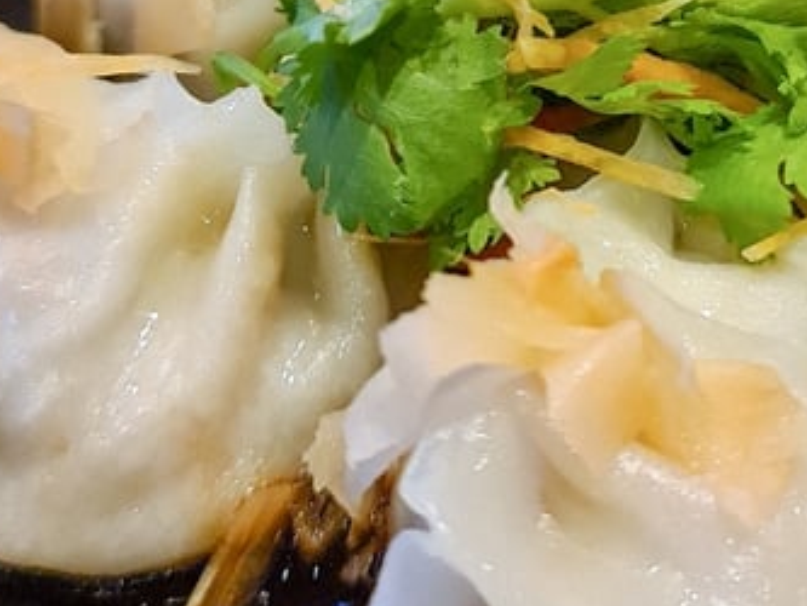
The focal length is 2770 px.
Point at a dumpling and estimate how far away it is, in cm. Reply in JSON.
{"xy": [624, 592], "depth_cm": 20.4}
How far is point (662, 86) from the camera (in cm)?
22.4
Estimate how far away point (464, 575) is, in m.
0.202
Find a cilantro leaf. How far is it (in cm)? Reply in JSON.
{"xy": [393, 86], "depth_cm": 22.2}
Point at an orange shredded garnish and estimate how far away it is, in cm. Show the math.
Pixel: (602, 161)
Edge pixels: (502, 132), (696, 192)
Size in pixels = √((696 - 502)² + (192 - 132)²) = 203 px
Real size ≈ 1.6 cm
Distance = focal length · real size / size in pixels = 2770 · 1.6 / 203 = 21.8 cm
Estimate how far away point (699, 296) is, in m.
0.221
